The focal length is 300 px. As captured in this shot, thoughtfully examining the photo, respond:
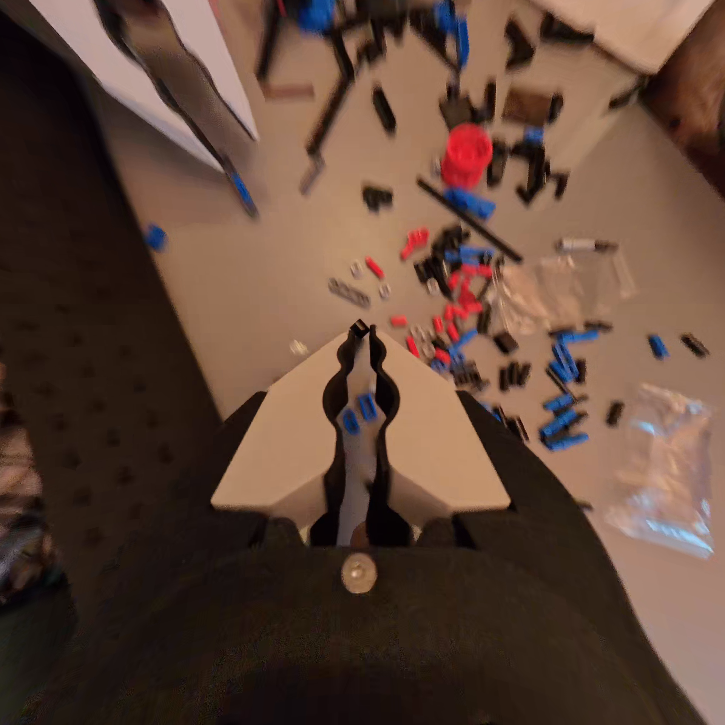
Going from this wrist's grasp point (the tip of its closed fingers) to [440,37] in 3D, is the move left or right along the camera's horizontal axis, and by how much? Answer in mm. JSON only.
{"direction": "right", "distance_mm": 61}

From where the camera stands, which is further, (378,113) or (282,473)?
(378,113)

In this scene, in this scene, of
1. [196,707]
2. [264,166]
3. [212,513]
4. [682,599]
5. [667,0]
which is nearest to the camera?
[196,707]

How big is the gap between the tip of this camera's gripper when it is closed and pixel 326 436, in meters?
0.082

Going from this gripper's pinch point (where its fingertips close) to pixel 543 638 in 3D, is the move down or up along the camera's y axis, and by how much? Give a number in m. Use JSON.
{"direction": "down", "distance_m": 0.054}

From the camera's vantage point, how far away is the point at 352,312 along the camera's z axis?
8.08 inches

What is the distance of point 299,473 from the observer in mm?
70

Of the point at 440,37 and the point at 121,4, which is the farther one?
the point at 440,37

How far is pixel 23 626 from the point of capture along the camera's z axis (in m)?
0.243

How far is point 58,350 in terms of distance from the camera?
17.9 centimetres

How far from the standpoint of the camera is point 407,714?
0.121ft

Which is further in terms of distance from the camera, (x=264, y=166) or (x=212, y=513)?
(x=264, y=166)

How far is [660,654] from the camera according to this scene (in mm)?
163

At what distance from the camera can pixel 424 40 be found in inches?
9.67

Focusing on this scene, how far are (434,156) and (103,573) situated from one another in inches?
12.99

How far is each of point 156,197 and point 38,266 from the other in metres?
0.086

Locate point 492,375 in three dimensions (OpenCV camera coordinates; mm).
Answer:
(84, 8, 196)

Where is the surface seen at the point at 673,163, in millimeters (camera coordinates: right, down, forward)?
(231, -148, 226)

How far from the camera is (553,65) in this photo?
9.59 inches

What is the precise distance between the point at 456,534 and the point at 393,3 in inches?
14.97

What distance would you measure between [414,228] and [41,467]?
0.267 metres

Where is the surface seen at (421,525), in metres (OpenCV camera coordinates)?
(0.014, 0.038, 0.071)

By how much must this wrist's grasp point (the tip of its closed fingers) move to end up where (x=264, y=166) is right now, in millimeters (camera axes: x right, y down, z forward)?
(-73, -131, 74)

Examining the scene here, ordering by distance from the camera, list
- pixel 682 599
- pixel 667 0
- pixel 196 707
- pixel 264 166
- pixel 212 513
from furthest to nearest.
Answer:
pixel 667 0, pixel 264 166, pixel 682 599, pixel 212 513, pixel 196 707

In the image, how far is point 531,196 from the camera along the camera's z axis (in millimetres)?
218

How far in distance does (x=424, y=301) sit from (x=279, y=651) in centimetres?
19.1

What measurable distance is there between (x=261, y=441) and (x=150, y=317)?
0.522 feet
